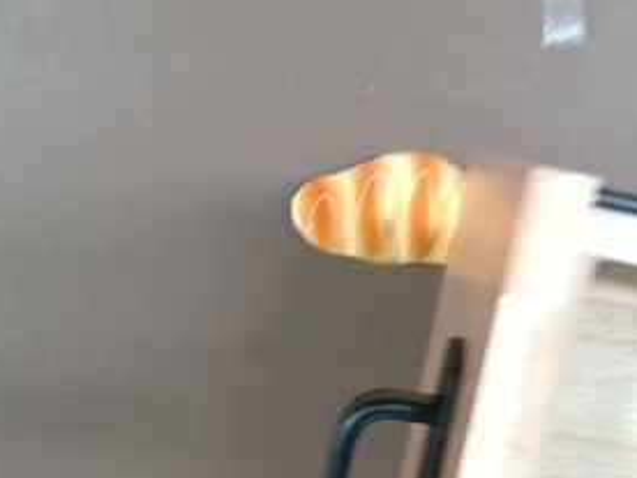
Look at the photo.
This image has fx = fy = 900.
Q1. What distance is there between the panel seen at (497, 451) and the spot at (393, 317) (cm)? Round it.
A1. 31 cm

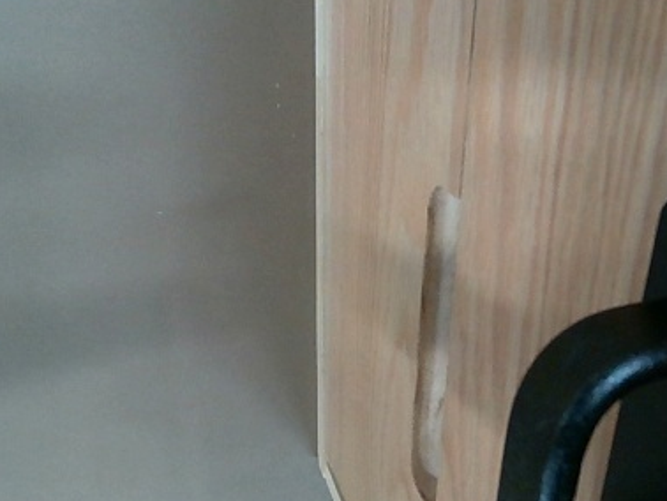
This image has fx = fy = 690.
Q2. What distance is there between the spot at (510, 249) and the spot at (263, 87) (cm)? Round it.
A2. 20 cm

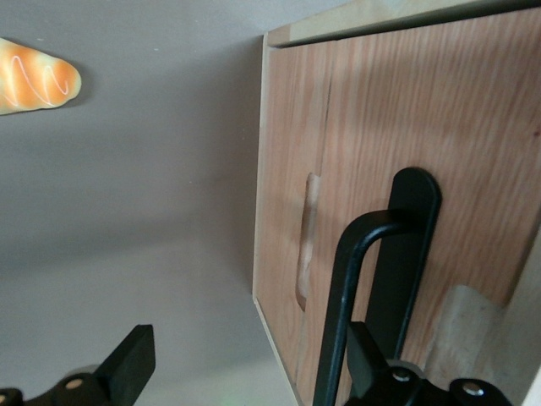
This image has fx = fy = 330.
Q3. What distance is there between the roll seen at (33, 74) and the narrow cut-out seen at (308, 237) (cm)? Round it.
A3. 27 cm

